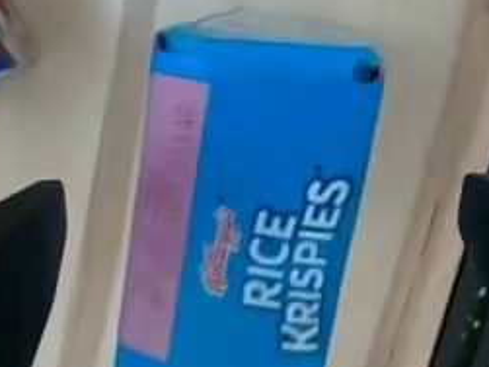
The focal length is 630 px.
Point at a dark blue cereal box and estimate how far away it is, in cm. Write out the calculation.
Position in the image: (263, 81)
Endpoints: (138, 189), (353, 230)
Apparent size = √((353 - 138)² + (230 - 189)²) = 219 px
Actual size ≈ 3.9 cm
Distance = focal length × actual size / apparent size = 630 × 3.9 / 219 = 11.2 cm
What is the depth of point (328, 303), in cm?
11.3
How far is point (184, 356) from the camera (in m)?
0.117
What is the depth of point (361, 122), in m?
0.106
